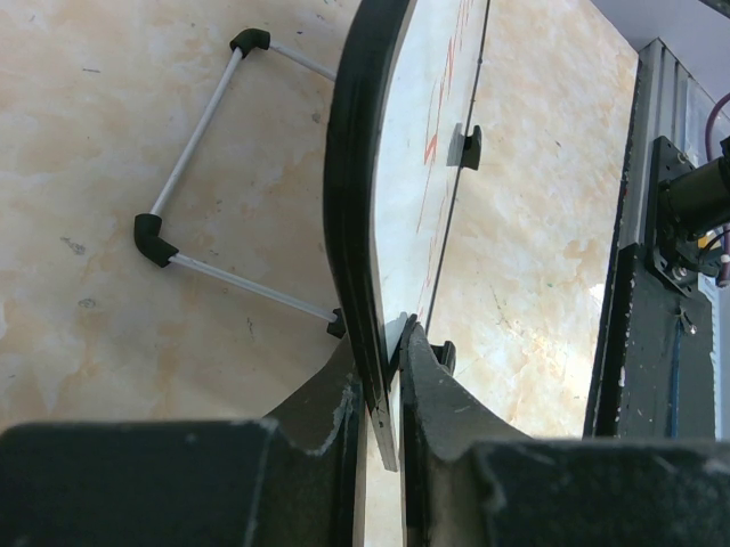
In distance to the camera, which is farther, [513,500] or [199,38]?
[199,38]

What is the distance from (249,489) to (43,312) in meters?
0.201

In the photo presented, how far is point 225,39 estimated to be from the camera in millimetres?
285

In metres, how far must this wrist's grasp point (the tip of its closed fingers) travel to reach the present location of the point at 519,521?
0.117

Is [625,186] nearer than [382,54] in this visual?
No

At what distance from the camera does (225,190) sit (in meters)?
0.254

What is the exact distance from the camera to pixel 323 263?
0.268 m

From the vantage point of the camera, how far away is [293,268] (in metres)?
0.259

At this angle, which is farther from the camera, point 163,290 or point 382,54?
point 163,290

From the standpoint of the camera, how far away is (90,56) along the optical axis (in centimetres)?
24.1

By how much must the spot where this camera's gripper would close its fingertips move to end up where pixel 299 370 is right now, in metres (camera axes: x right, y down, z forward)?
(-0.037, 0.028, 0.093)

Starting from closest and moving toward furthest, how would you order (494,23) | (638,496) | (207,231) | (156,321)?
(638,496)
(156,321)
(207,231)
(494,23)

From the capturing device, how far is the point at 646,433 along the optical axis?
0.358 metres

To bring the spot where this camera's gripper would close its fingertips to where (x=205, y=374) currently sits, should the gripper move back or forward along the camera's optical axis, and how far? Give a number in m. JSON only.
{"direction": "forward", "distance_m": 0.071}

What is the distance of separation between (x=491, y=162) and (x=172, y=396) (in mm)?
280

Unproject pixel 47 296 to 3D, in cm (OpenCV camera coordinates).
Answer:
(-12.7, 0.9, 20.0)

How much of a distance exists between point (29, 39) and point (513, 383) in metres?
0.318

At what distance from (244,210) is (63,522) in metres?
0.233

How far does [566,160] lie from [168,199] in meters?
0.346

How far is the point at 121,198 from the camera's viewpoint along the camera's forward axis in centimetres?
22.7

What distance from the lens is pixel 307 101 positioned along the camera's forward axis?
11.81 inches

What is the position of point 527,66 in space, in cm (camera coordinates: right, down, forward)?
(15.3, -19.5, 45.6)

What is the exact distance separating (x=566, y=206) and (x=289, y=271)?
26.6 cm

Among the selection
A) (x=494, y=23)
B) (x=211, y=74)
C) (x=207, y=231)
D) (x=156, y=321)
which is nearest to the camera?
(x=156, y=321)

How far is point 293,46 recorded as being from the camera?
310mm

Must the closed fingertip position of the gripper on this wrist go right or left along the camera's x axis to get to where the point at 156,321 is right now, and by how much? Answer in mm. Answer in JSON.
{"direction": "left", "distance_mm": 96}

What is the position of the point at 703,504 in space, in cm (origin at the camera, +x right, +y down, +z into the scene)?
(2.2, 1.5, 3.1)
